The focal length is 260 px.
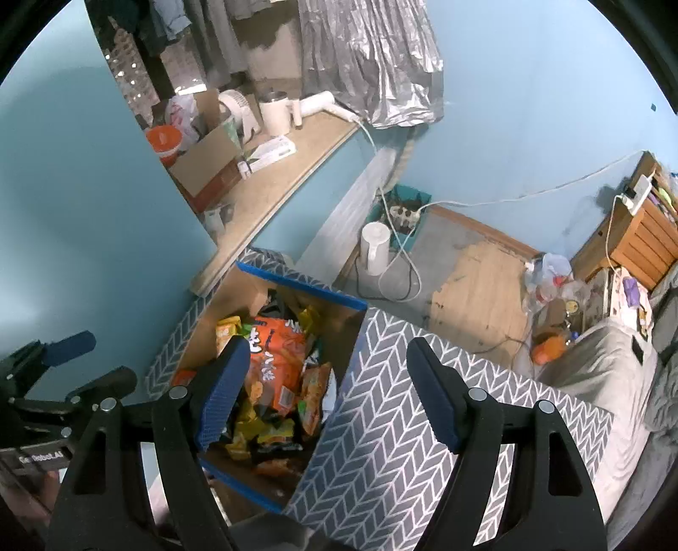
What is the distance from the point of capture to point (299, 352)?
0.315 metres

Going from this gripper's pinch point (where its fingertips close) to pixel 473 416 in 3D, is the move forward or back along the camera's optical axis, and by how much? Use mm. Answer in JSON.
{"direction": "back", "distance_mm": 66}

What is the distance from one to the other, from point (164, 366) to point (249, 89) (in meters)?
1.353

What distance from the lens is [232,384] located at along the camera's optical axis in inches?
3.66

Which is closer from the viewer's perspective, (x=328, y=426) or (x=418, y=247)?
(x=328, y=426)

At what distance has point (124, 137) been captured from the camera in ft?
0.764

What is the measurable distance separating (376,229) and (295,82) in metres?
0.855

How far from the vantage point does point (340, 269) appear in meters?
1.235

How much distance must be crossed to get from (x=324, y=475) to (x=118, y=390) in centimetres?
33.1

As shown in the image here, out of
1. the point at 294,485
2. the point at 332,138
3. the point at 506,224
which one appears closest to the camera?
the point at 294,485

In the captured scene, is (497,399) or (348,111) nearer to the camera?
(497,399)

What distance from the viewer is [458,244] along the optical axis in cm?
126.5

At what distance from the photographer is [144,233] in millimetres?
334

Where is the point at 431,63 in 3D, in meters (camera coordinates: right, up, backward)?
(0.316, 0.646, -0.560)

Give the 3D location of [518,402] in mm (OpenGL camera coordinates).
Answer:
(317, -213, -310)

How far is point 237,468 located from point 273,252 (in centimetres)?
51.2

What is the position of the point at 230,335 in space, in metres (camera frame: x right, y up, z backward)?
(-0.144, -0.090, -0.359)

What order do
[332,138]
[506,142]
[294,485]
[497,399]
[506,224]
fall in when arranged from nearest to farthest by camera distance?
[294,485], [497,399], [332,138], [506,142], [506,224]

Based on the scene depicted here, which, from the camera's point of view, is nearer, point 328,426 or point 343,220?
point 328,426

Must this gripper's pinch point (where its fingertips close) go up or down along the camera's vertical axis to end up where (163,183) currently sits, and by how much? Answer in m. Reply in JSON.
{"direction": "up", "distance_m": 0.176}

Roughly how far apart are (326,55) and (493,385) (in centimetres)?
97.1

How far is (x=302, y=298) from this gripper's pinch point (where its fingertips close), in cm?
27.1

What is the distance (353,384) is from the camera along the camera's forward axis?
378 millimetres

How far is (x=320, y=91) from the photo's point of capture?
2.563ft

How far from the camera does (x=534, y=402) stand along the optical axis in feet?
0.992

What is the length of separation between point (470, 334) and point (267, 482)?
3.436 feet

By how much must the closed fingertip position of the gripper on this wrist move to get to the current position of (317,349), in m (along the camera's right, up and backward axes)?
(-0.018, -0.080, -0.271)
